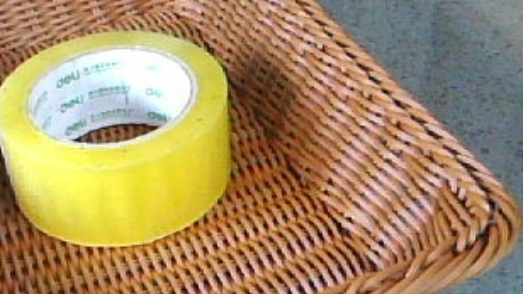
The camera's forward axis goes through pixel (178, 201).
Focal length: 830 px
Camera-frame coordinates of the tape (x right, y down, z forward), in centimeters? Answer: (-2.1, -0.4, 36.2)
